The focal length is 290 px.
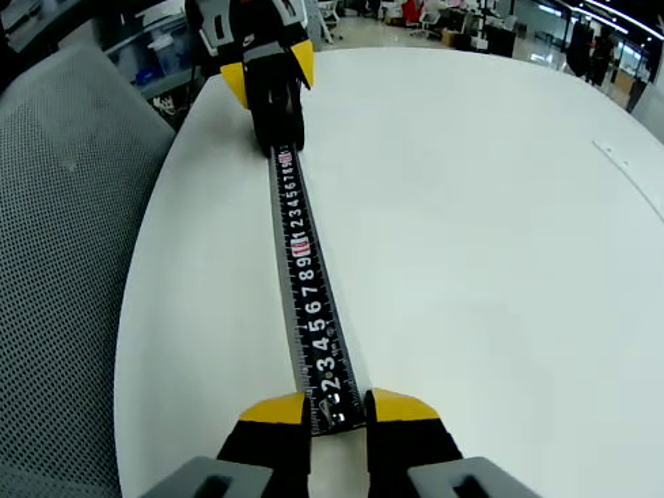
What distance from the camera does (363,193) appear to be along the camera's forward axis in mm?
212

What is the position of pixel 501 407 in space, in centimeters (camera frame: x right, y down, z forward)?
(8.6, 8.0, 11.1)

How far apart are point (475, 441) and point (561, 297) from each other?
0.11 m

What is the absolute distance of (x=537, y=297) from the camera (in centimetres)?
14.7

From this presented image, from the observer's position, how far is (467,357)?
0.13 meters

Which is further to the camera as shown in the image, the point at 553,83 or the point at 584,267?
the point at 553,83

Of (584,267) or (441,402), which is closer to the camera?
(441,402)

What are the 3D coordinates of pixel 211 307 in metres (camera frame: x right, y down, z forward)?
(-0.073, 0.035, 0.161)

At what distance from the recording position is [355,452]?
106 mm

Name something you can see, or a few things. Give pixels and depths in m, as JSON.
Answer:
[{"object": "case", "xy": [272, 101], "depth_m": 0.214}]

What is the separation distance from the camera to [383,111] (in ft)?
0.99

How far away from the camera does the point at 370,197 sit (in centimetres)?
20.9

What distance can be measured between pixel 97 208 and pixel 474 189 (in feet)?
1.08

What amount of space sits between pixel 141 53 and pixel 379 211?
1385 millimetres

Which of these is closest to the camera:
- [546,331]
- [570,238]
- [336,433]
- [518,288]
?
[336,433]

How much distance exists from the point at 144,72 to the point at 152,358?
4.323 ft

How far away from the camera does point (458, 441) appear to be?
4.11 inches

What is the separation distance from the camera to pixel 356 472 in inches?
3.95
